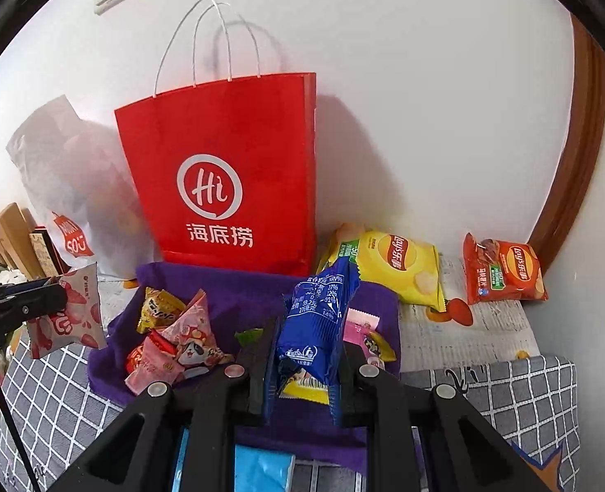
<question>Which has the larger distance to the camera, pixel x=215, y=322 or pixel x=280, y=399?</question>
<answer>pixel x=215, y=322</answer>
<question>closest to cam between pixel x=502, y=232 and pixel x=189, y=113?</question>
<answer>pixel x=189, y=113</answer>
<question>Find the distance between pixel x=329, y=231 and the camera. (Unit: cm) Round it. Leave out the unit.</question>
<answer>42</answer>
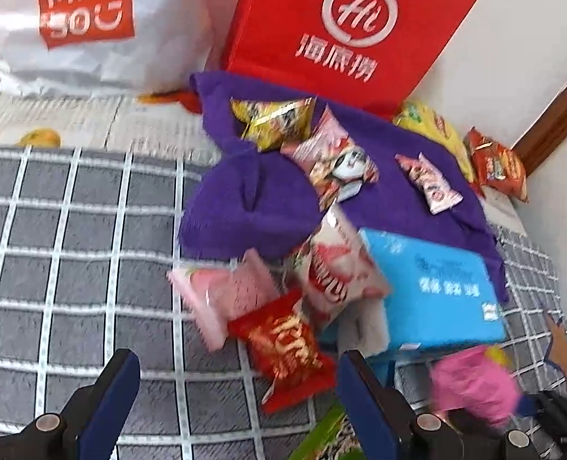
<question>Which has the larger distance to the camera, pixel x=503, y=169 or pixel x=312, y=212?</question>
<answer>pixel x=503, y=169</answer>
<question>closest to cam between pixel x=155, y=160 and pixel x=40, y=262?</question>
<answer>pixel x=40, y=262</answer>
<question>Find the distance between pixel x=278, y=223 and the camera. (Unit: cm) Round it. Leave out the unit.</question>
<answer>23</answer>
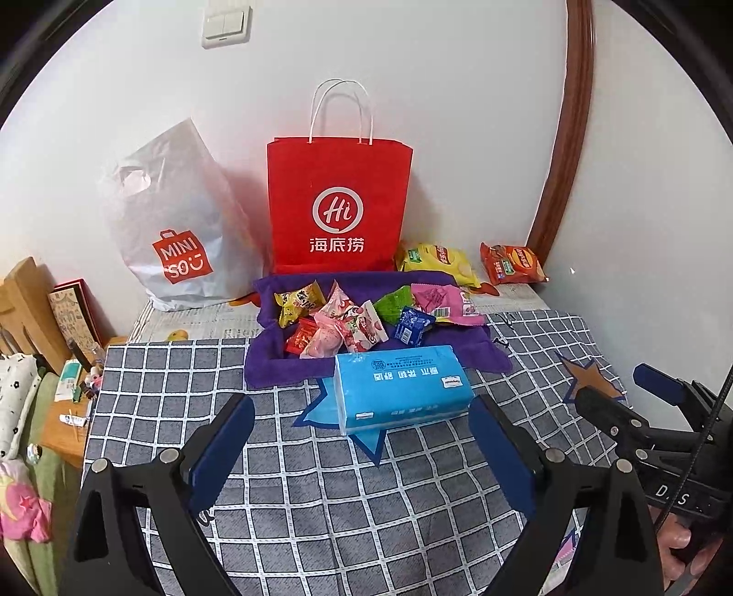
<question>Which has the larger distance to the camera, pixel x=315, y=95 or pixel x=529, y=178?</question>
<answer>pixel x=529, y=178</answer>
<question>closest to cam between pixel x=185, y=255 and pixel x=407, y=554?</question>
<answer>pixel x=407, y=554</answer>
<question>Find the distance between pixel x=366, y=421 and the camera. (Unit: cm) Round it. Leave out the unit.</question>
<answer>29</answer>
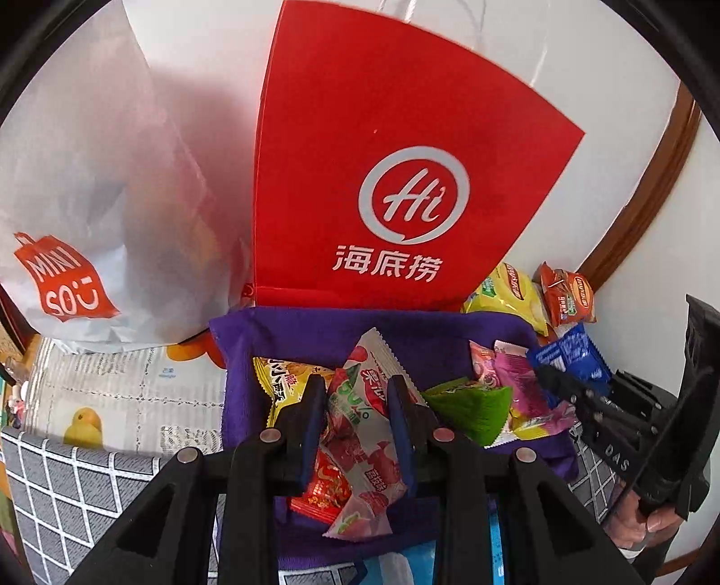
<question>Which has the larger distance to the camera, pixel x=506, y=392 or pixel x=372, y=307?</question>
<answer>pixel x=372, y=307</answer>
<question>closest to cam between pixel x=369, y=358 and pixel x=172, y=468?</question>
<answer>pixel x=172, y=468</answer>
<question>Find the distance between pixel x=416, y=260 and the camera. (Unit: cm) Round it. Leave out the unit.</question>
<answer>23</answer>
